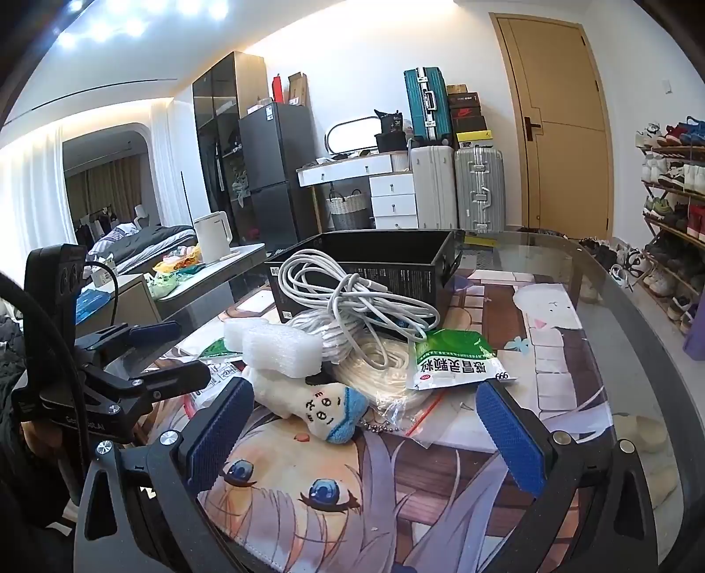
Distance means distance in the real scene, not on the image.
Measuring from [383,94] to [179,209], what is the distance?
10.176ft

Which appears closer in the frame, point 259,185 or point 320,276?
point 320,276

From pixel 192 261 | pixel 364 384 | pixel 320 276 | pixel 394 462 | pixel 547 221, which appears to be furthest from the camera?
pixel 547 221

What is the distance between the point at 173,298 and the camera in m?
0.864

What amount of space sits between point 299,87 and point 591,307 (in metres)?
3.204

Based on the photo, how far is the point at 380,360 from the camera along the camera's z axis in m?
0.210

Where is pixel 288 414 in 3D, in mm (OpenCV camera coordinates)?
(-55, 78, 179)

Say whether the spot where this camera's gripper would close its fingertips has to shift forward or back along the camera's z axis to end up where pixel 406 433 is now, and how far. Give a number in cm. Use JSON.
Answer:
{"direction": "forward", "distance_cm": 3.7}

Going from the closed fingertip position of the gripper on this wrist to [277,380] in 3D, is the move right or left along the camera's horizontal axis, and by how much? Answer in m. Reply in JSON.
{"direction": "left", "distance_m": 0.062}

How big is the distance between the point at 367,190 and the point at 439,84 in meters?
1.208

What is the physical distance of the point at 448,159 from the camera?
5.748ft

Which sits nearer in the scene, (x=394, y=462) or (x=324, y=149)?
(x=394, y=462)

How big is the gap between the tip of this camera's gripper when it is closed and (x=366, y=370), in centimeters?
7.4

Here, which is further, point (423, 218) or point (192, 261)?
point (423, 218)

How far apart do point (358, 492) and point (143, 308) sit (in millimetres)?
922

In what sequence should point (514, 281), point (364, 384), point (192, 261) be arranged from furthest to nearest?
point (192, 261) > point (514, 281) > point (364, 384)

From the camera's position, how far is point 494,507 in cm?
10.6

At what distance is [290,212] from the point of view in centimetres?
248.3

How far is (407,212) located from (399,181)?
0.874ft

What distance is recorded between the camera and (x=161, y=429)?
174 mm

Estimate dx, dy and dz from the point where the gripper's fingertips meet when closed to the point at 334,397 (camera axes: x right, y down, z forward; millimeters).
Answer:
(-21, 23, 39)

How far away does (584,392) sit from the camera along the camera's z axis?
157 millimetres

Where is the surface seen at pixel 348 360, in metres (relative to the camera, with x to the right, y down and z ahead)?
(-0.012, 0.043, 0.209)

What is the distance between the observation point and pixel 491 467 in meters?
0.130

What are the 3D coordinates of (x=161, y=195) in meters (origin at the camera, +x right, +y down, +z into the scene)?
(-2.985, -1.625, 2.897)

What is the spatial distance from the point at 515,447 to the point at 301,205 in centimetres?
274.5

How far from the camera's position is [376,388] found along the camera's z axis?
190 mm
